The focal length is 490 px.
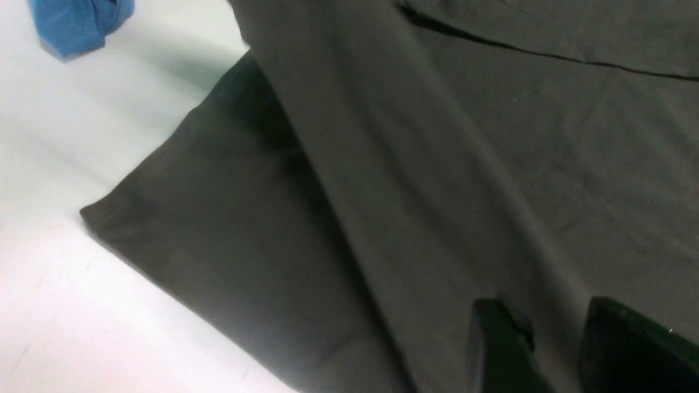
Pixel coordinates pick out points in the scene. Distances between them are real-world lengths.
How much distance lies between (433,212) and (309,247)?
103 millimetres

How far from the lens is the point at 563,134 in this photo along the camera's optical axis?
0.427 metres

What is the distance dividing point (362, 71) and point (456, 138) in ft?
0.341

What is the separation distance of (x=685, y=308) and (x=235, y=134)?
38.3 centimetres

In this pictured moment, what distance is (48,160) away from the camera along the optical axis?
0.460 meters

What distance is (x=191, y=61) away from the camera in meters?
0.494

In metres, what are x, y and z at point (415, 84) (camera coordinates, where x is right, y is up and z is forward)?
(0.060, 0.105, 0.442)

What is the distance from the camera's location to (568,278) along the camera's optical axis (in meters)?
0.362

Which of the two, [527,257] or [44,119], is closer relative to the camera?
[527,257]

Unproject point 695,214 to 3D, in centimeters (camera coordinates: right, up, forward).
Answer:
(27.0, -1.0, 38.7)

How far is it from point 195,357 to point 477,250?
22.8 centimetres

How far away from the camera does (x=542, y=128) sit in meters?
0.431

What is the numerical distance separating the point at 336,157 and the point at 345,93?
6.0 cm

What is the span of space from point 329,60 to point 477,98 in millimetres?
138

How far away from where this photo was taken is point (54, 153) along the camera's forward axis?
46.3 centimetres

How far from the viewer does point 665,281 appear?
14.45 inches

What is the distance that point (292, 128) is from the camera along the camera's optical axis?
0.440 metres

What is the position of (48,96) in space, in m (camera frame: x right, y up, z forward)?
(-0.295, 0.103, 0.490)

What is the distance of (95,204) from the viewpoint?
0.436m
